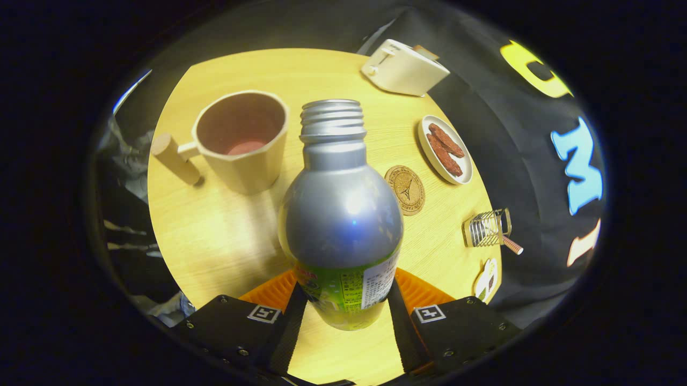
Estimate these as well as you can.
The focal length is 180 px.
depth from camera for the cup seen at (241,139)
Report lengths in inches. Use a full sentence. The range from the camera to the cup seen at (241,139) is 7.9in.
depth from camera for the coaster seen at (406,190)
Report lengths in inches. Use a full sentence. The range from the camera to the coaster seen at (406,190) is 12.1in.
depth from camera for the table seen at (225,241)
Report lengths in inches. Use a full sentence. The range from the camera to the table seen at (225,241) is 7.3in.
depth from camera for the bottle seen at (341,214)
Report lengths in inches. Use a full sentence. The range from the camera to the bottle seen at (341,214) is 2.7in.
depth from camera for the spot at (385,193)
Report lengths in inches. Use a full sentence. The range from the camera to the spot at (385,193) is 3.1in.
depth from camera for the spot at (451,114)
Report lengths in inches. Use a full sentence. The range from the camera to the spot at (451,114) is 21.2in.
